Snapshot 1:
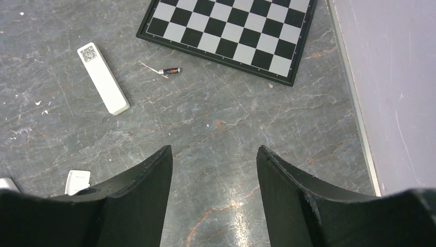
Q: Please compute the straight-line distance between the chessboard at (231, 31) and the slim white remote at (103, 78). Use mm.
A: roughly 260 mm
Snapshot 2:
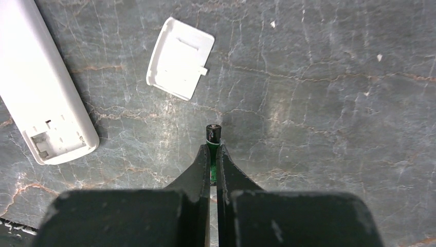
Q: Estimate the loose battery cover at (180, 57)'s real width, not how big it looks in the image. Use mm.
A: roughly 41 mm
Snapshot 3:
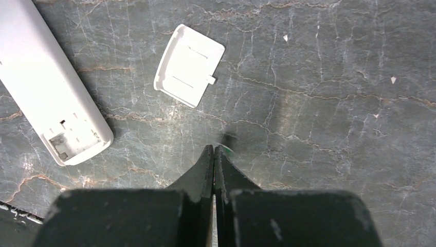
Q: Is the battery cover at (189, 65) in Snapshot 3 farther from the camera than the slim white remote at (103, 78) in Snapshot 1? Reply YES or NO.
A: NO
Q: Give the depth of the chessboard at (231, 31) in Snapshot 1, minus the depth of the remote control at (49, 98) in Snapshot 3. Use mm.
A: 263 mm
